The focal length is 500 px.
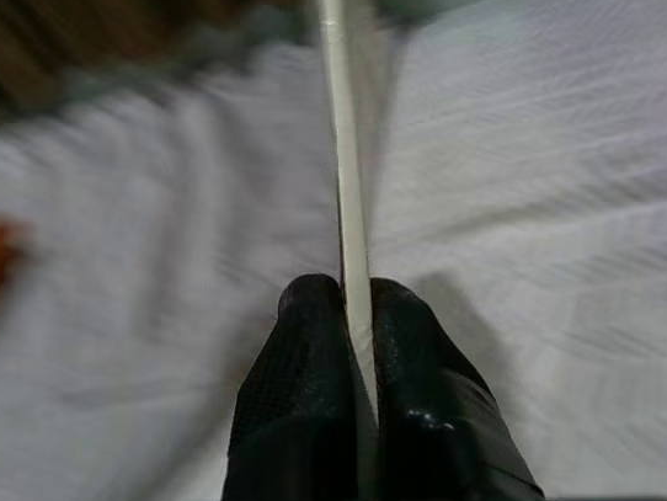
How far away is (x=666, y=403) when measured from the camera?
0.299 m

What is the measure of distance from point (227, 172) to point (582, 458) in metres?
0.532

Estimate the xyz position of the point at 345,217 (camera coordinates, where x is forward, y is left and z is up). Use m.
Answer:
(0.086, -0.002, 0.006)

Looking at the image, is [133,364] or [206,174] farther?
[206,174]

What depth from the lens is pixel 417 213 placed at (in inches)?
20.07

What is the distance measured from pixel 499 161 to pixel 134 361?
0.416m

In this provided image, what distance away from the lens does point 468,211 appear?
1.586ft

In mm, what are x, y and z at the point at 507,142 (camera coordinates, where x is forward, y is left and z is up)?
(534, -183, 114)

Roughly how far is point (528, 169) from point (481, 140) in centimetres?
7.8

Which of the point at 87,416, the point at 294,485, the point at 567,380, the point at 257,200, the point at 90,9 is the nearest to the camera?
the point at 294,485

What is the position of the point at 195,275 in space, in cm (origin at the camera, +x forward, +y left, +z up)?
(54.4, 15.2, -2.7)

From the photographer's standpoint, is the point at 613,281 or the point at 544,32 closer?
the point at 613,281

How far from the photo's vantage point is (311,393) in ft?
0.222

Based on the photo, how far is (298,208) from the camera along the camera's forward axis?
1.845ft

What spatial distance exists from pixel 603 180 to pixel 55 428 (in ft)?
1.686

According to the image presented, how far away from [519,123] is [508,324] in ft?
0.873

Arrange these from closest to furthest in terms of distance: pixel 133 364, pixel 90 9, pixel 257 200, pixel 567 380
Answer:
pixel 567 380
pixel 133 364
pixel 257 200
pixel 90 9

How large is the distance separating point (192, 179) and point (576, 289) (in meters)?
0.518

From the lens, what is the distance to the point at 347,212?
8.7cm

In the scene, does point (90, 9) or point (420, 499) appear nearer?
point (420, 499)

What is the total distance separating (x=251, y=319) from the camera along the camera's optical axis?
40.0 centimetres

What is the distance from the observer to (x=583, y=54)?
58.9 cm

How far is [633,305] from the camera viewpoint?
0.349m
